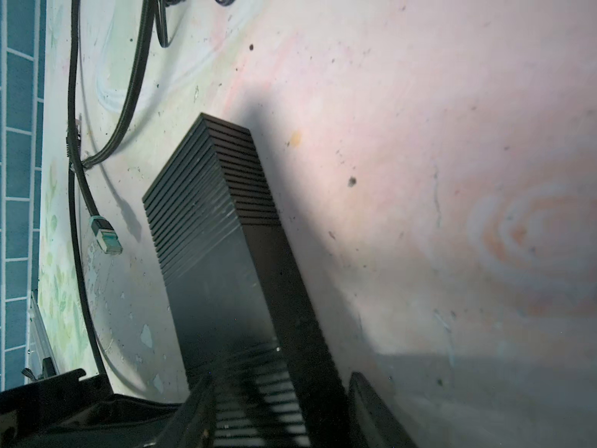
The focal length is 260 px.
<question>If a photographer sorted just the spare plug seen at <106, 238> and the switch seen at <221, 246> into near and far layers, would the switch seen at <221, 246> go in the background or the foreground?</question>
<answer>the foreground</answer>
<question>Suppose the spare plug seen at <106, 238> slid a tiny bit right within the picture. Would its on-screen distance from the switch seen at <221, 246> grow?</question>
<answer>no</answer>
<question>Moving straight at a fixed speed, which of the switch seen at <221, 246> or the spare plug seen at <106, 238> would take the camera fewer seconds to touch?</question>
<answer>the switch</answer>
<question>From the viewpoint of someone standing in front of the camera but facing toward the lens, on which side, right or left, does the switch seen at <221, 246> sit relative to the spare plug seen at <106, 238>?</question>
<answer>left</answer>
